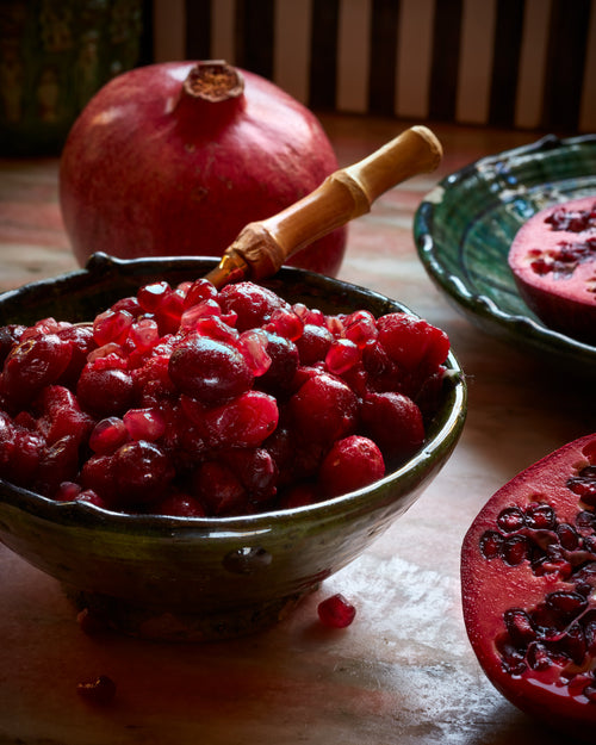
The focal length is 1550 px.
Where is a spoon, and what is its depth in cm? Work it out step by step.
Position in the image: (327, 206)
Endpoints: (210, 280), (434, 137)
Span in pixels = sqrt((434 - 210)^2 + (280 - 137)^2) = 266 px
Real span ≈ 7.2 cm
Distance = focal length * real span / span in pixels = 1550 * 7.2 / 266 = 42.0 cm
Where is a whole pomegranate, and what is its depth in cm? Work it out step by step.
Position in the image: (191, 165)
Endpoints: (60, 172), (334, 155)
Span in pixels = sqrt((334 - 60)^2 + (172 - 155)^2) = 275 px
Real span ≈ 8.7 cm
Distance = focal length * real span / span in pixels = 1550 * 8.7 / 275 = 49.0 cm
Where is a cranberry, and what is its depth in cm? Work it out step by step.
Position in the image: (210, 370)
Endpoints: (169, 358), (252, 384)
Span in pixels = sqrt((252 - 169)^2 + (384 - 358)^2) = 87 px
Real span ≈ 1.8 cm
Distance = focal length * real span / span in pixels = 1550 * 1.8 / 87 = 32.1 cm
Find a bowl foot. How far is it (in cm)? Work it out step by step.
Position in the image: (182, 620)
Endpoints: (75, 606), (290, 613)
Span in pixels = sqrt((290 - 75)^2 + (613 - 606)^2) = 215 px
Real span ≈ 5.0 cm
Distance = focal length * real span / span in pixels = 1550 * 5.0 / 215 = 36.0 cm
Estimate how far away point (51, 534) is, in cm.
32.0
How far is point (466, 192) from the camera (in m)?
0.531
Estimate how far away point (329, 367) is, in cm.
35.9
